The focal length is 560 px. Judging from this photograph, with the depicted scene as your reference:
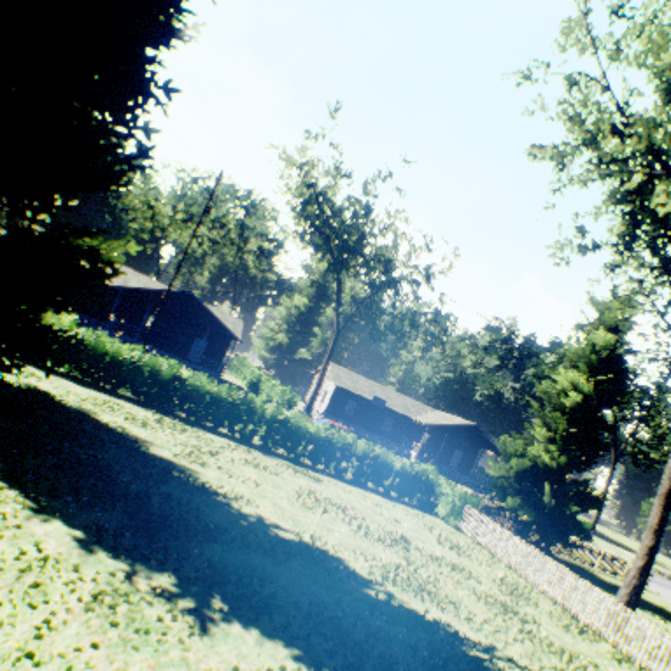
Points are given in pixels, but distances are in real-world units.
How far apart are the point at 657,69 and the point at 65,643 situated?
21005 millimetres

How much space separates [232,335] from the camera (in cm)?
5135

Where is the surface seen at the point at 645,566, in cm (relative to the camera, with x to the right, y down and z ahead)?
(1081, 810, 1779)

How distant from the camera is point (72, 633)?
689cm

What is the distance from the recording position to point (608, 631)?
16.2 meters

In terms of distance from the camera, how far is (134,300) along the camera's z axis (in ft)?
178

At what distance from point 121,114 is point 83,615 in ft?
52.2

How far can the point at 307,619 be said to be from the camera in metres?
9.78

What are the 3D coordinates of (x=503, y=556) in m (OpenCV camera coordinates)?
(7.20, 9.49, 22.41)

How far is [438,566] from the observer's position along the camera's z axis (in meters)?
17.6

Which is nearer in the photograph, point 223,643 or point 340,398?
point 223,643

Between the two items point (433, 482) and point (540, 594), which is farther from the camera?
point (433, 482)

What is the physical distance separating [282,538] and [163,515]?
313 centimetres

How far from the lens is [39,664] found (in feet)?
19.9

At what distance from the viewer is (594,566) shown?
110 ft

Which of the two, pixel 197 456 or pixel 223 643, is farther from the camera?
pixel 197 456

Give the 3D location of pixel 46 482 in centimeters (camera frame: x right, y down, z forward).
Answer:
(-573, 304, 1161)

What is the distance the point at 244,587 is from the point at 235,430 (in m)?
17.1

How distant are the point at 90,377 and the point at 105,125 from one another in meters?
12.1

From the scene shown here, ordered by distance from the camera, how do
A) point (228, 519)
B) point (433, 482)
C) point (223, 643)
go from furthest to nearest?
point (433, 482) → point (228, 519) → point (223, 643)

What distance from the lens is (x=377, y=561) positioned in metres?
15.3

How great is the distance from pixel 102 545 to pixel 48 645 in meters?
3.24

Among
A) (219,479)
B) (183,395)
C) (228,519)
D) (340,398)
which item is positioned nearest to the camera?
(228,519)
